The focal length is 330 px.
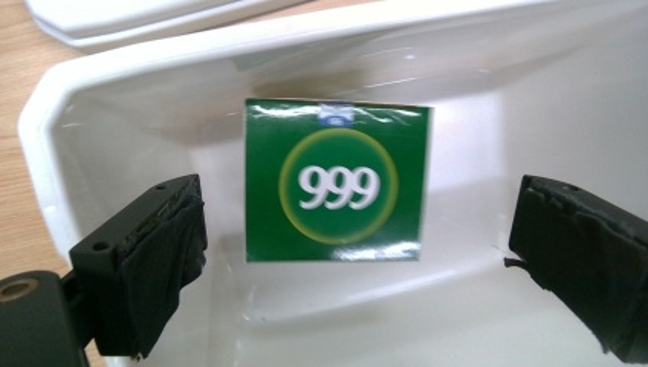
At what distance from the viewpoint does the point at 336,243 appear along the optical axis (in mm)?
162

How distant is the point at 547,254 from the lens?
82 millimetres

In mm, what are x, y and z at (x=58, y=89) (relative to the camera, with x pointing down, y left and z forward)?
(-26, 73, 91)

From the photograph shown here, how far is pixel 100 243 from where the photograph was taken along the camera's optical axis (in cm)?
6.1

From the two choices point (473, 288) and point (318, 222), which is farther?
point (473, 288)

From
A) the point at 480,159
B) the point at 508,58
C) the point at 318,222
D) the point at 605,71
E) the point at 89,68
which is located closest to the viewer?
the point at 89,68

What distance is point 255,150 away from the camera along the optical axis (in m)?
0.15

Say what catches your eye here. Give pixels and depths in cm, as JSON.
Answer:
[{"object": "box", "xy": [333, 190], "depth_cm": 15.8}]

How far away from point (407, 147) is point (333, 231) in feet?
0.18

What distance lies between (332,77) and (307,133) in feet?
0.25

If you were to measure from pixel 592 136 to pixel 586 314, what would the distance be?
0.18m

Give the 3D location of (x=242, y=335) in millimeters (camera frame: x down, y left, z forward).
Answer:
(114, 60, 245)

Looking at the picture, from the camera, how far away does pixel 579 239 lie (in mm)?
73

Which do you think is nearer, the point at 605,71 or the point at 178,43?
the point at 178,43

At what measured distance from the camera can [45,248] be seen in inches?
8.65

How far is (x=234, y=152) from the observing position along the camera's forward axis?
0.23 m

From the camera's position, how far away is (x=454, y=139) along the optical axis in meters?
0.24
